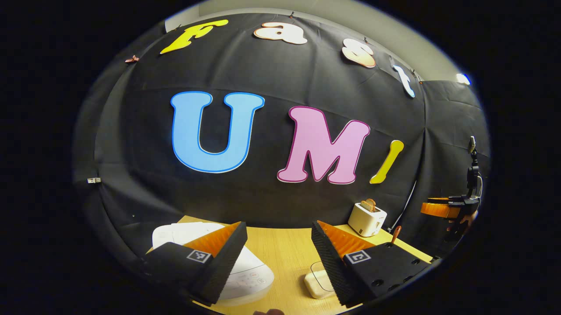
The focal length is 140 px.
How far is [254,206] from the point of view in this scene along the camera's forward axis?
0.540m

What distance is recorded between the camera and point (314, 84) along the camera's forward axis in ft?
1.371

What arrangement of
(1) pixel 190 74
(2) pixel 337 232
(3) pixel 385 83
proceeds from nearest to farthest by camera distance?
(2) pixel 337 232 < (1) pixel 190 74 < (3) pixel 385 83

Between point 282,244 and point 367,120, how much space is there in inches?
27.48

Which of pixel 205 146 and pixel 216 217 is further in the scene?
pixel 216 217

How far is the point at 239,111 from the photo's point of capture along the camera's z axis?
40.2 cm

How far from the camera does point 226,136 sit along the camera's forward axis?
0.420 m

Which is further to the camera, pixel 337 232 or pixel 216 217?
pixel 216 217

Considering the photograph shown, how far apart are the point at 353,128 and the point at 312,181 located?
0.953ft

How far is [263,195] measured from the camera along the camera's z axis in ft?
1.716

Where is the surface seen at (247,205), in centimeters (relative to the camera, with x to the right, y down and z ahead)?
(-13.6, 20.5, 53.3)

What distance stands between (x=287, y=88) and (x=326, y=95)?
14.5 cm

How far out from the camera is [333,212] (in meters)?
0.621

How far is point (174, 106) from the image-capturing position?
1.132 feet

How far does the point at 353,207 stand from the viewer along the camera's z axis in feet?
2.101

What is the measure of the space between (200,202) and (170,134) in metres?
0.333

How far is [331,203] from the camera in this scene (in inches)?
23.29

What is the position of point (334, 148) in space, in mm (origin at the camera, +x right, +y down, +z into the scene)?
(202, -55, 499)

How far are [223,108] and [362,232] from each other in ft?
2.765

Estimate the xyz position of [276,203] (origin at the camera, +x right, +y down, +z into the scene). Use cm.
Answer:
(-1.7, 19.6, 54.9)

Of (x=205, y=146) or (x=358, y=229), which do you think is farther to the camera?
(x=358, y=229)

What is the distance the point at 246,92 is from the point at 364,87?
48.2 centimetres

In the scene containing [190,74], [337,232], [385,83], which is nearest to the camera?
[337,232]
